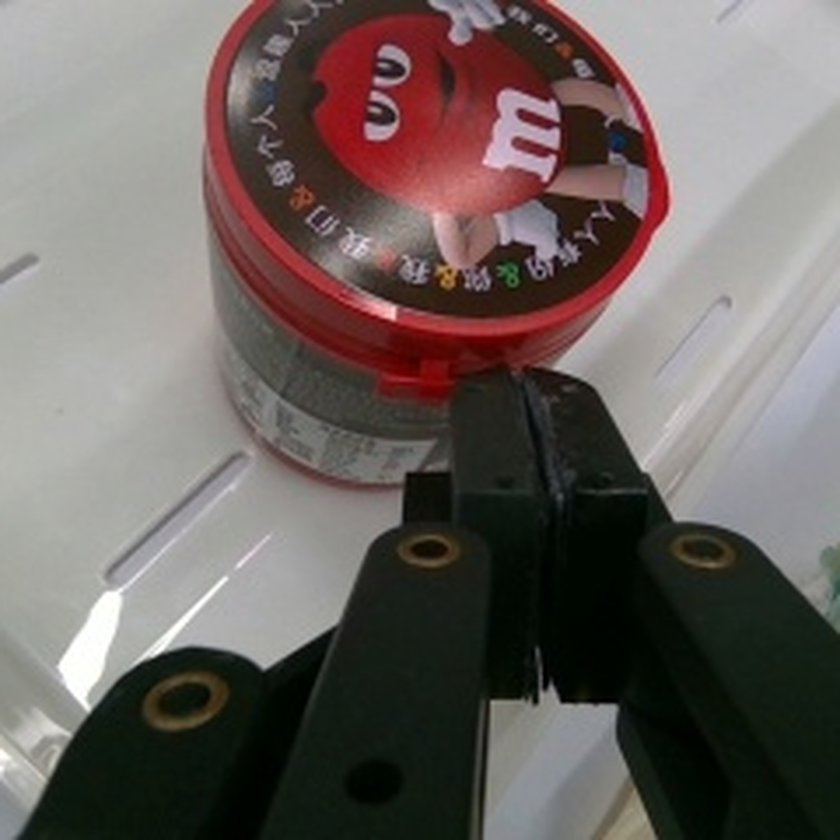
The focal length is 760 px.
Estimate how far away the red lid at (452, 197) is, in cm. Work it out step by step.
True span ~ 6.5 cm
Endpoints: (208, 197), (666, 197)
Span in the image = 666 - 208 = 458 px
Depth = focal length * true span / span in the image = 760 * 6.5 / 458 = 10.8 cm
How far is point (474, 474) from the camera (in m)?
0.081
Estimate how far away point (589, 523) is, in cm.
7.8
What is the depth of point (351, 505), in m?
0.161
